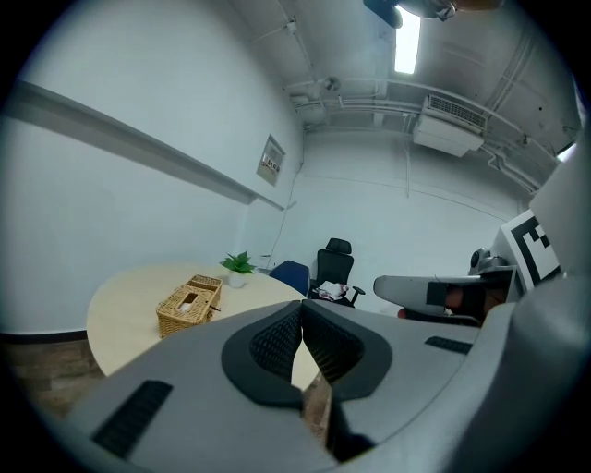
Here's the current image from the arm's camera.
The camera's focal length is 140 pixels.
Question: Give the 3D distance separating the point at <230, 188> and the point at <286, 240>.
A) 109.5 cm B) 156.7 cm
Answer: A)

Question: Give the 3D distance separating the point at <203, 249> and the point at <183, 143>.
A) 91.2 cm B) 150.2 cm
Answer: A)

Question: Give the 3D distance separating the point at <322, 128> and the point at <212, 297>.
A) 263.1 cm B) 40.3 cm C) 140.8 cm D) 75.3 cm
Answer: A)

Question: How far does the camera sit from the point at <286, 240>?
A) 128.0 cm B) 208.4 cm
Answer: B)

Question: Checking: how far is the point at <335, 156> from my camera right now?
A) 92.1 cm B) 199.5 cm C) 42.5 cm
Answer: B)

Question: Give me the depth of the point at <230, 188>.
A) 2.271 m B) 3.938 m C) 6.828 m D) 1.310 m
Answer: D)

